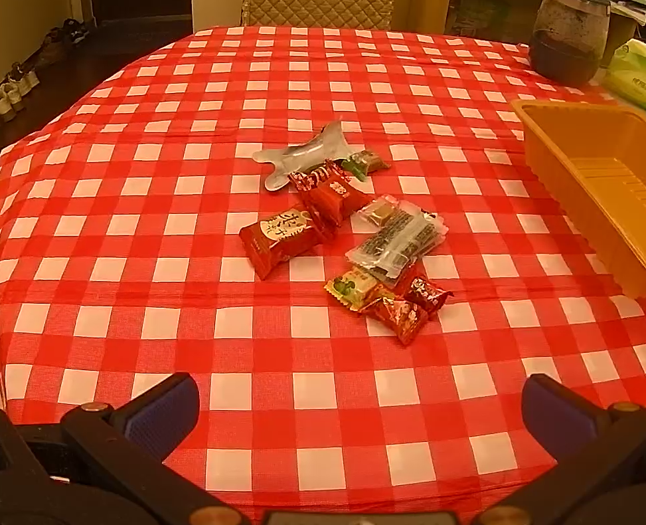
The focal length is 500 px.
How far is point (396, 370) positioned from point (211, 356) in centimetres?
12.7

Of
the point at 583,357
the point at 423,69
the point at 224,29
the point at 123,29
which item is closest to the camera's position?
the point at 583,357

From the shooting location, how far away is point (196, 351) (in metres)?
0.334

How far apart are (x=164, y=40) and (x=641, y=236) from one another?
9.400 feet

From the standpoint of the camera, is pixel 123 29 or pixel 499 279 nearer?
pixel 499 279

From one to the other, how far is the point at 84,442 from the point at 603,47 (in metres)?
0.850

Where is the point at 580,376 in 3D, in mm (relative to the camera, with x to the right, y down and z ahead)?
(191, 86, 327)

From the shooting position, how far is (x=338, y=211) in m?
0.414

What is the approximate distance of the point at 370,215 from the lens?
0.430m

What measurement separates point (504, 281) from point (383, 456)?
0.613 feet

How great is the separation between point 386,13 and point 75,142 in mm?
1064

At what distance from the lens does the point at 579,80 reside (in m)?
0.690

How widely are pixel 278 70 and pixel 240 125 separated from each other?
0.538 feet

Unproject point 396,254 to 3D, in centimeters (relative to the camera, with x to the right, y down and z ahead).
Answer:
(5.6, -0.6, 38.0)

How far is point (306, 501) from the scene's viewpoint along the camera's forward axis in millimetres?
265

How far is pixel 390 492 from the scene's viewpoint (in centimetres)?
27.0

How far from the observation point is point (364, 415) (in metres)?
0.307

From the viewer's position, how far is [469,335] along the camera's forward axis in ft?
1.156

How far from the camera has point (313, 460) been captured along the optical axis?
28.3 centimetres

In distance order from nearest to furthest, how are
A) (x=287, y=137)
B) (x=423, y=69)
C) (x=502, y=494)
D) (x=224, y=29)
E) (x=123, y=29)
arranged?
(x=502, y=494) → (x=287, y=137) → (x=423, y=69) → (x=224, y=29) → (x=123, y=29)

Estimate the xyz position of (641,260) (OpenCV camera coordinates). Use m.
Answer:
(0.246, -0.001, 0.328)

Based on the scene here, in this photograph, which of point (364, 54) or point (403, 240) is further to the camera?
point (364, 54)

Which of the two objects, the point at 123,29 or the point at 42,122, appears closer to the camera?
the point at 42,122
